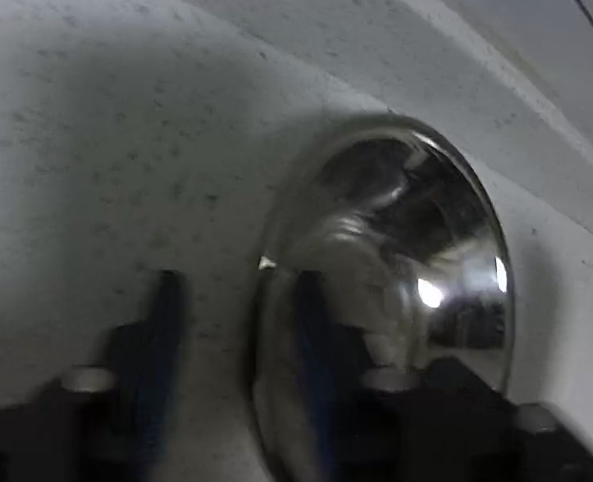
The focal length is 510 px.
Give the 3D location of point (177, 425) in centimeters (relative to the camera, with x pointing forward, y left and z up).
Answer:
(13.1, 3.1, -5.2)

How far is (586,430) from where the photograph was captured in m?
0.338

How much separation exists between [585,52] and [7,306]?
0.209 meters

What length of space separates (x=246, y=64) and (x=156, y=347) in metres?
0.100

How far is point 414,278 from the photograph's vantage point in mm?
189

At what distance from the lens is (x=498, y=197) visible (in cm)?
25.2

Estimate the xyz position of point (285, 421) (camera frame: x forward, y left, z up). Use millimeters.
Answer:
(140, 2, -53)

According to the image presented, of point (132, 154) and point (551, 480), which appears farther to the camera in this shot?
point (132, 154)

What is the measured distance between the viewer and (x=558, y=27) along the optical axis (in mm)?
152

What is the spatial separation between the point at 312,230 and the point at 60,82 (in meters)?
0.087

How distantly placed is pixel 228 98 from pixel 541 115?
0.138 metres

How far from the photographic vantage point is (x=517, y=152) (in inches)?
8.92

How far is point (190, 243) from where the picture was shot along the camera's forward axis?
139 millimetres

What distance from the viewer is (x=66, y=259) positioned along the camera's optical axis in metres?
0.116

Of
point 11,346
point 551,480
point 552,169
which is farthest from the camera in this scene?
point 552,169

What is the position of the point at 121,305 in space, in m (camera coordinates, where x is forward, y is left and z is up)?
(0.124, 0.044, -0.018)

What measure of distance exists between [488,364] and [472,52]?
0.406 ft

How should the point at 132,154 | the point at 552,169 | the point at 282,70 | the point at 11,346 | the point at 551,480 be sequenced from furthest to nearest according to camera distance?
the point at 552,169
the point at 282,70
the point at 132,154
the point at 11,346
the point at 551,480

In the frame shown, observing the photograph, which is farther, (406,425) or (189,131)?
(189,131)

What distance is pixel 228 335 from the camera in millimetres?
144

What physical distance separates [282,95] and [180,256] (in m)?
0.066

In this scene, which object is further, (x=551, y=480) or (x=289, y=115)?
(x=289, y=115)

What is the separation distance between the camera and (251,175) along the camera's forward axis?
15.4 centimetres
